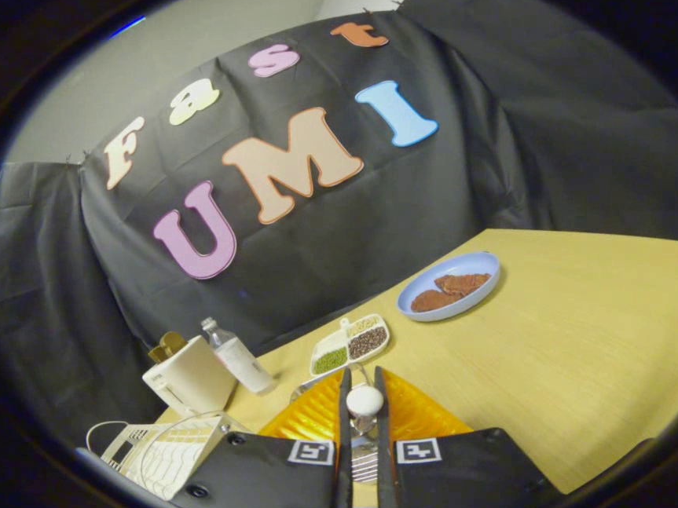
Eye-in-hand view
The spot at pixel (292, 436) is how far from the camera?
The camera is 74 mm from the spot at pixel (292, 436).
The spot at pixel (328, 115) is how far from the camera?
The camera is 717 mm from the spot at pixel (328, 115).
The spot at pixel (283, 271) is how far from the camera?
The camera is 800 mm from the spot at pixel (283, 271).
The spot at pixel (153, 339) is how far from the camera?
The camera is 803 mm from the spot at pixel (153, 339).
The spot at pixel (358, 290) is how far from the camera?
The camera is 805 mm from the spot at pixel (358, 290).
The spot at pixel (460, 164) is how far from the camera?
The camera is 664 mm from the spot at pixel (460, 164).
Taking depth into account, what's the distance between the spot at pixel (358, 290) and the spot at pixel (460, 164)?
Around 552 mm, point to point.
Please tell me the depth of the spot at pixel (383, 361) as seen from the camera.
Close to 342 mm.
